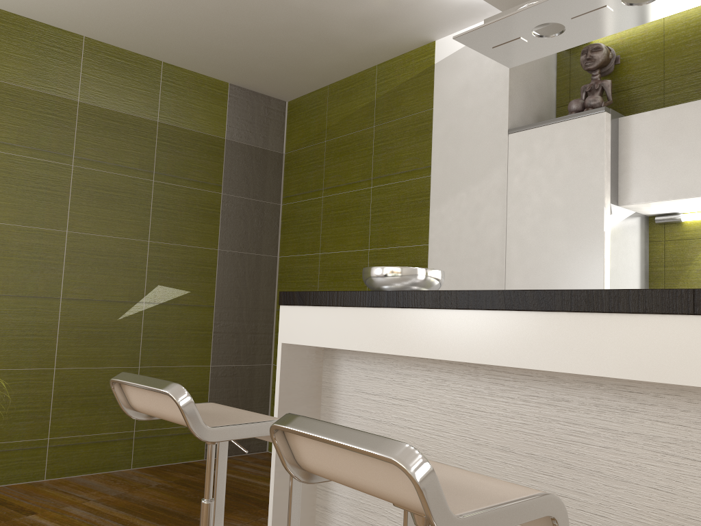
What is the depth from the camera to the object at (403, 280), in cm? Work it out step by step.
Opposite edges: (362, 277), (444, 277)
Actual size across the view ≈ 31.2 cm
Size in the image = 444 - 362 = 82 px
Focal length ≈ 610 px
Distance = focal length · actual size / size in the image = 610 · 31.2 / 82 = 232.1 cm
